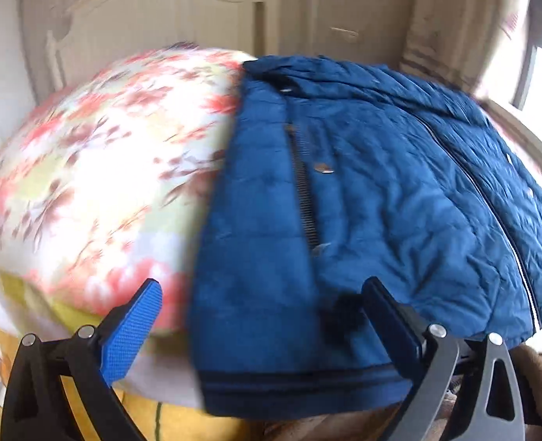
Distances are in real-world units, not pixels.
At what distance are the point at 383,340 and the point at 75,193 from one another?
237mm

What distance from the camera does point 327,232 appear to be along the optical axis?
0.467 feet

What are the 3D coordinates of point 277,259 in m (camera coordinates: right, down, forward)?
(0.003, 0.020, 0.126)

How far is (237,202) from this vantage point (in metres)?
0.155

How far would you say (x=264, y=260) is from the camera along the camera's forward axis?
0.408ft

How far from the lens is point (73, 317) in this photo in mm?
106

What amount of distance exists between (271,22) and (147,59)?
0.854 m

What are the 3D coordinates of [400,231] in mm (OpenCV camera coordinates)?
(84, 8, 141)

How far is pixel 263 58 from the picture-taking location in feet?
1.194

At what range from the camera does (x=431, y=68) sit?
0.739m

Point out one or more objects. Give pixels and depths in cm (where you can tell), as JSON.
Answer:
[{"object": "floral bedspread", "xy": [78, 159], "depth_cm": 18.0}, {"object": "white headboard", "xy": [168, 5]}]

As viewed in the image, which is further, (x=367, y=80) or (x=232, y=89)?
(x=232, y=89)

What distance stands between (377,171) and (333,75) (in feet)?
0.711

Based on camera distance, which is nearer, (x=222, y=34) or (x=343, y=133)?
(x=343, y=133)

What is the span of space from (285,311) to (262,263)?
0.093 ft

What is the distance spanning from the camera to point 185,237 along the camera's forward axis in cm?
15.7

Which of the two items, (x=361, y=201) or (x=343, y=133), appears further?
(x=343, y=133)

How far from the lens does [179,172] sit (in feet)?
0.682
